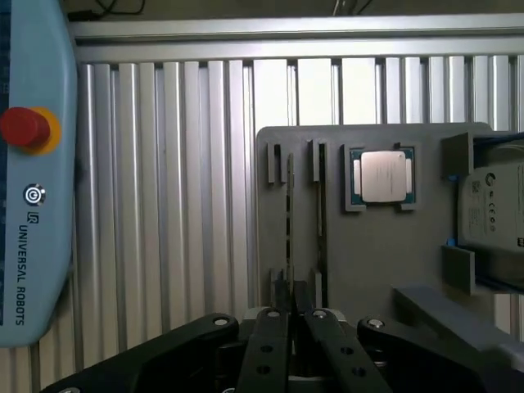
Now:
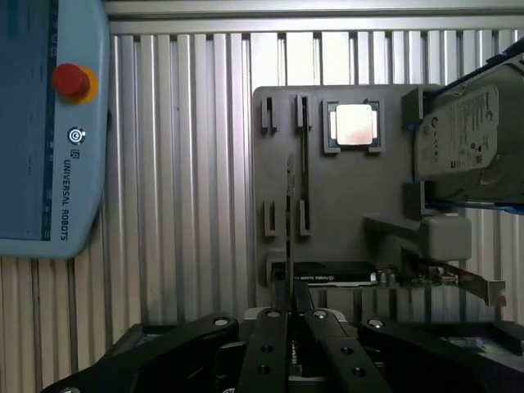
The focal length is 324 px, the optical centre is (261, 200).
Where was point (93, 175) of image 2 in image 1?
[56, 244]
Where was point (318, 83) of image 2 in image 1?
[336, 121]
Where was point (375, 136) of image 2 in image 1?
[409, 190]
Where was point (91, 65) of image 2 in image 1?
[52, 107]
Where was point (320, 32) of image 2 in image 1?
[340, 58]
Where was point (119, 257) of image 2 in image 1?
[93, 334]
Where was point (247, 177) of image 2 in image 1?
[250, 237]
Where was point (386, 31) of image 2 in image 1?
[421, 57]
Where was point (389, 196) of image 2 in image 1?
[424, 261]
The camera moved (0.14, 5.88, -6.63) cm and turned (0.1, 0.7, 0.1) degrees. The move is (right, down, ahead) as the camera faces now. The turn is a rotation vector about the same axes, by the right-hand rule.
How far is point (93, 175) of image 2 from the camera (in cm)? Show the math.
Same point in image 1: (56, 244)
Lens distortion: small
Corrected for the turn = (56, 244) rotated by (-0.1, -0.7, -0.1) degrees = (50, 245)
Disparity in y = 245 − 175 = 70 px
Pixels from centre = 245 − 200 = 45 px
Depth = (focal length × move down − pixels from centre × move ahead) / disparity = (324 × 5.88 − 45 × (-6.63)) / 70 = (1905.12 − (-298.35)) / 70 = 2203.47 / 70 = 31.5 cm
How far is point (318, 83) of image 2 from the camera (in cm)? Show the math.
Same point in image 1: (336, 121)
Lens distortion: small
Corrected for the turn = (336, 121) rotated by (-0.1, -0.7, -0.1) degrees = (332, 122)
Disparity in y = 122 − 83 = 39 px
Pixels from centre = 122 − 200 = -78 px
Depth = (focal length × move down − pixels from centre × move ahead) / disparity = (324 × 5.88 − (-78) × (-6.63)) / 39 = (1905.12 − 517.14) / 39 = 1387.98 / 39 = 35.6 cm
